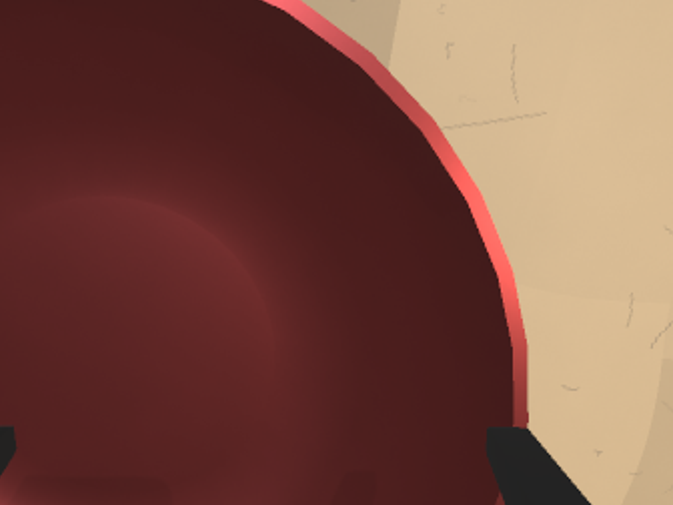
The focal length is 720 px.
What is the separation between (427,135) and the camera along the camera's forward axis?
0.440 feet

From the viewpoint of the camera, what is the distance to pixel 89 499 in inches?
7.55

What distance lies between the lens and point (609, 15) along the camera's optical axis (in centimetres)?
16.5

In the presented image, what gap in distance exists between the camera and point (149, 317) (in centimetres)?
17.8

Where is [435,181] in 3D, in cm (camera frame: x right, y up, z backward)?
(1.9, 1.4, -14.1)

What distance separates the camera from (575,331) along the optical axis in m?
0.185

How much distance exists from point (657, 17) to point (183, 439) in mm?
153

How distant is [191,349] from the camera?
181mm

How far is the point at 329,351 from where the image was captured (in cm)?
18.0

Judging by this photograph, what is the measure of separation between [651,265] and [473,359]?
0.057 metres

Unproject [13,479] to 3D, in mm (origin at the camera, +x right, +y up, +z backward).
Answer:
(-87, -61, -190)

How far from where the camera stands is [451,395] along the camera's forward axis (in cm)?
16.3
